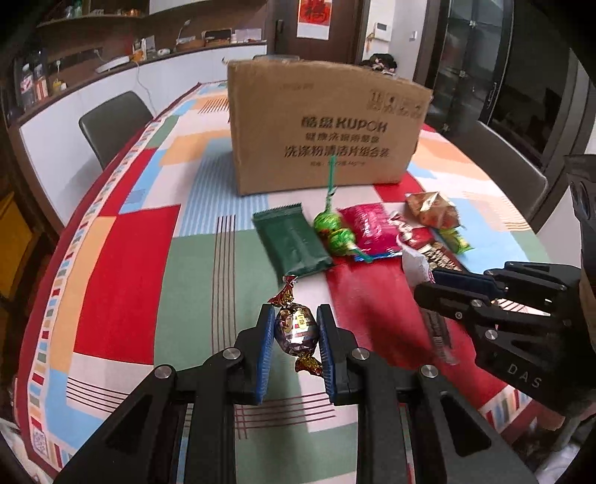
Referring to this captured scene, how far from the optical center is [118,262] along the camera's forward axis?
0.189 m

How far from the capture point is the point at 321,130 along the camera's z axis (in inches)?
8.33

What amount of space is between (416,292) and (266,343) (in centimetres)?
10.5

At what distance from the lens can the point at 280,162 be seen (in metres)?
0.232

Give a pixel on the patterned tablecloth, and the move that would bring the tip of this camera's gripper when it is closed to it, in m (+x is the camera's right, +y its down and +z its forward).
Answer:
(123, 260), offset (-0.180, -0.027, 0.061)

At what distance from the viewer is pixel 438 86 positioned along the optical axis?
4.067 feet

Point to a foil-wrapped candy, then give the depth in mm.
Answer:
(297, 329), 107 mm

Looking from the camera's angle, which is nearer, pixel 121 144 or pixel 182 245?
pixel 182 245

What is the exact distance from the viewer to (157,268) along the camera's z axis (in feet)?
0.625

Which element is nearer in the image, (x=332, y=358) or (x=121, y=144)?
(x=332, y=358)

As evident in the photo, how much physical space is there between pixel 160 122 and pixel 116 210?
13.79 inches

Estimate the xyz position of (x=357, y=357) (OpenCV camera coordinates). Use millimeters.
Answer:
(23, 38, 75)

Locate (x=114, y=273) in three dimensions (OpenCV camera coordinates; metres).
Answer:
(-0.186, 0.020, 0.181)

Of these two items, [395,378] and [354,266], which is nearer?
[395,378]

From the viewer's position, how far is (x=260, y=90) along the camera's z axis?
0.537 feet

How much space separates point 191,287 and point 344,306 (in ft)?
0.428

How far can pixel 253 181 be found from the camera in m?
0.243

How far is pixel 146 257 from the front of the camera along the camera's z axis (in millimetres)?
198

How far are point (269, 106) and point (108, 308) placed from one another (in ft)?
0.792
